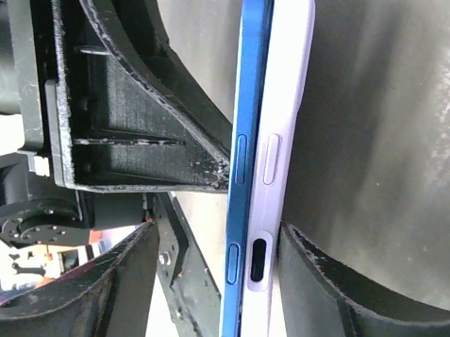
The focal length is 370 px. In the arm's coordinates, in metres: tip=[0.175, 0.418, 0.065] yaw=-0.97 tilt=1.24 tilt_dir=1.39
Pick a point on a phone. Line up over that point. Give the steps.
Phone: pixel (292, 27)
Where the gripper would land: (316, 216)
Offset right in the image ~ 0.035 m (as if seen from straight overhead; perspective puts the point's pixel left of the landing spot)
Offset up in the image ~ 0.072 m
Image right, in the arm's axes = (cos(yaw), sin(yaw)) = (cos(-0.97), sin(-0.97)) = (0.565, -0.825)
Image up, in the arm's axes = (-sin(yaw), cos(yaw)) = (0.825, 0.565)
Move = offset right * image right + offset up * image up = 0.035 * (0.565, -0.825) + 0.072 * (0.825, 0.565) = (0.079, 0.012) m
Goal = tip + move = (0.175, 0.418) + (0.079, 0.012) = (0.254, 0.430) m
Distance to move = sqrt(0.079**2 + 0.012**2) = 0.080 m
Already lined up (within 0.02 m)? 0.080 >= 0.02, so no
